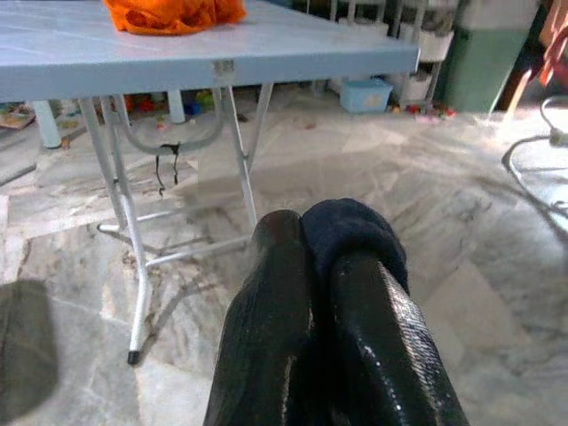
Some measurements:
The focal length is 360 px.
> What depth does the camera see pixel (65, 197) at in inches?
Approx. 57.6 inches.
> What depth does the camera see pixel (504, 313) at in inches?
Approx. 43.1 inches.
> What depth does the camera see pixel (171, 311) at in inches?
Approx. 41.2 inches.
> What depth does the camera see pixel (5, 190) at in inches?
Approx. 58.2 inches.
